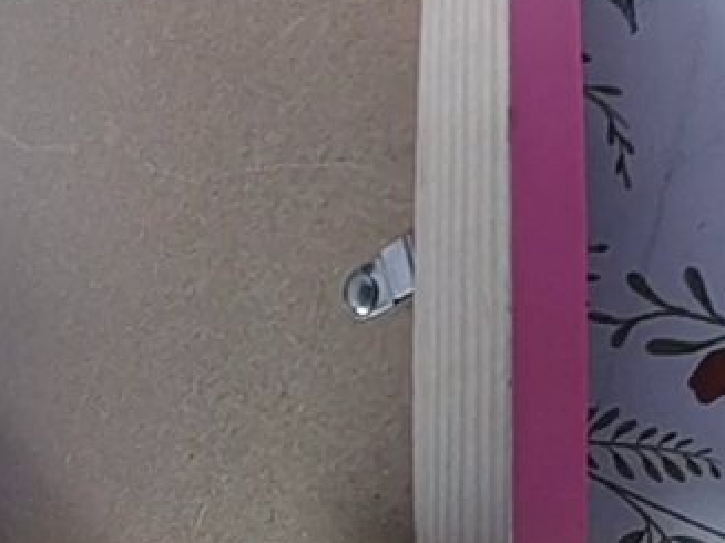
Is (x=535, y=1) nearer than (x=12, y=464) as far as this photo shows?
Yes

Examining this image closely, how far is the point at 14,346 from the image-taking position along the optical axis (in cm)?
21.7

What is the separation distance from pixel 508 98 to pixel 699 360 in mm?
60

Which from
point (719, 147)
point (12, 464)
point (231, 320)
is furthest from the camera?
point (12, 464)

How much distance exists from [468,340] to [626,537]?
0.217 feet

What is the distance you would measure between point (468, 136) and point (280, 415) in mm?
63

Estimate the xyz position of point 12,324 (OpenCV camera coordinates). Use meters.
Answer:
(-0.109, 0.016, 0.219)

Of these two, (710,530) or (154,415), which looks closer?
(710,530)

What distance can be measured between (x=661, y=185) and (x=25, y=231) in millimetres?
181

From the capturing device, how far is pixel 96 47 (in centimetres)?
19.8

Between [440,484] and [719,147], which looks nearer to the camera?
[440,484]

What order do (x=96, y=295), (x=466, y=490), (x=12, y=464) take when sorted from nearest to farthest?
(x=466, y=490), (x=96, y=295), (x=12, y=464)

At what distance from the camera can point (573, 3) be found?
0.320 ft

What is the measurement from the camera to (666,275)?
0.398 feet

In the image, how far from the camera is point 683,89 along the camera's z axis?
117 mm

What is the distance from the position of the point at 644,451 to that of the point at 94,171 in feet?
0.48

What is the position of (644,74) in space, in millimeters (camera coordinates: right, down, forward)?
(48, -35, 122)

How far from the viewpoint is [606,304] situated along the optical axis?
12.9 centimetres

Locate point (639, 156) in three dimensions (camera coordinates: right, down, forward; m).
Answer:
(0.048, -0.020, 0.124)

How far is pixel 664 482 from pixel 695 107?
66 mm

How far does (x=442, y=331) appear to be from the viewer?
0.09m

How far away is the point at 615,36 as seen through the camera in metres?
0.12

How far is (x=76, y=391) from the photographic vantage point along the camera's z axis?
18.6 centimetres
